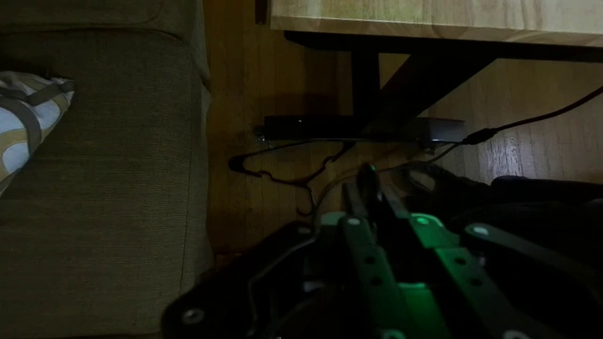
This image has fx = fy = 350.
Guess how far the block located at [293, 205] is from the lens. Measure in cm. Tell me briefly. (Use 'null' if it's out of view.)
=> null
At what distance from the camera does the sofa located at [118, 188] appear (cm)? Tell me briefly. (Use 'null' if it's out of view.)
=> Around 59.8cm.
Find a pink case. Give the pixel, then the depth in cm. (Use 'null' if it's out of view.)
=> null
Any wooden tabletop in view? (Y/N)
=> Y
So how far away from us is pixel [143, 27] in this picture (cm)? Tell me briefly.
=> Estimated at 66.4cm.
